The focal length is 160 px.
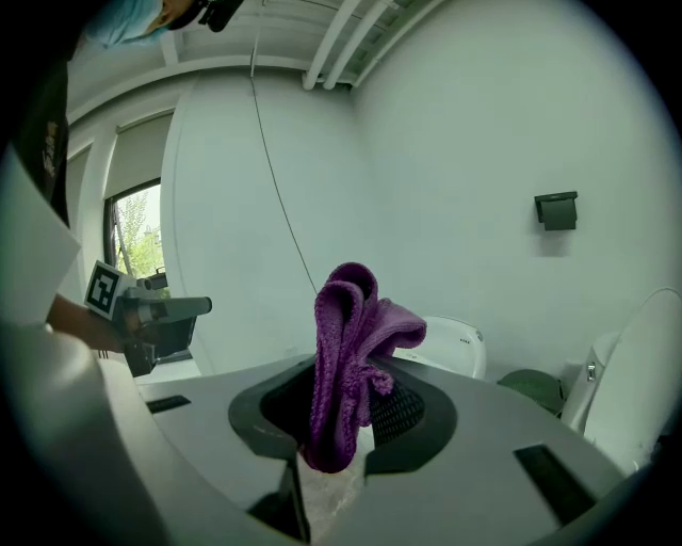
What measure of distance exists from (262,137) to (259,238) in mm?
733

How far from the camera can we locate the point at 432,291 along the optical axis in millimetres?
1021

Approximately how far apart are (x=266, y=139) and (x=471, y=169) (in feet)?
4.156

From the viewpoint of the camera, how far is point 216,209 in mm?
765

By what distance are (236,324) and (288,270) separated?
1.523 feet

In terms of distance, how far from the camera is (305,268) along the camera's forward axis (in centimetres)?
101.6

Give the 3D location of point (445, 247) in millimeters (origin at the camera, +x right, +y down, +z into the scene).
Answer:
(607, -149, 864)

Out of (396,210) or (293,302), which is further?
(396,210)

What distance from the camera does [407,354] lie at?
2.354 ft

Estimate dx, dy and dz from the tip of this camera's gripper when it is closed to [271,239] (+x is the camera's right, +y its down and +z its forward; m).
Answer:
(-0.438, -0.257, 0.811)

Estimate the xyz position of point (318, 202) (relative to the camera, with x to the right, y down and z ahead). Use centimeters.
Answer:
(-18.0, -48.5, 104.1)

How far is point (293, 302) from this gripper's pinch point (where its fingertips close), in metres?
0.948

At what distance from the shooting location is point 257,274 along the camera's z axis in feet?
2.916

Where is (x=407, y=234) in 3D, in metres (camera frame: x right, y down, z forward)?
(0.454, -0.279, 1.097)

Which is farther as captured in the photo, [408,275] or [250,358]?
[408,275]

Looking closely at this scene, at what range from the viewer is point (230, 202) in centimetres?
79.9

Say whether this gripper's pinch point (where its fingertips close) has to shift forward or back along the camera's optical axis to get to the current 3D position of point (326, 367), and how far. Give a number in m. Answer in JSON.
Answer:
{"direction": "back", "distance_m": 0.036}

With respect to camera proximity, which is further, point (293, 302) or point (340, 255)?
point (340, 255)

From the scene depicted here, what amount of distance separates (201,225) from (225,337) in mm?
677

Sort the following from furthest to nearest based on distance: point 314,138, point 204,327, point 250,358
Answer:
point 314,138 → point 250,358 → point 204,327

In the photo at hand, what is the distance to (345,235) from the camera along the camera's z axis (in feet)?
3.739

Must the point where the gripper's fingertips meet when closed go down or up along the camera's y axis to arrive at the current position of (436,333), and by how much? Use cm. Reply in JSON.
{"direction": "down", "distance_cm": 22.9}

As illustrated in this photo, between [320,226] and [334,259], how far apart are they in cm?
24.4

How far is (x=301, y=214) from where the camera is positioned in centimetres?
99.3

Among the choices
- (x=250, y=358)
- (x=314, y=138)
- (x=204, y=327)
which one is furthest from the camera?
(x=314, y=138)

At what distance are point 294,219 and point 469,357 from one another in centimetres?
116.6

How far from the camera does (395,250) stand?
1.235 meters
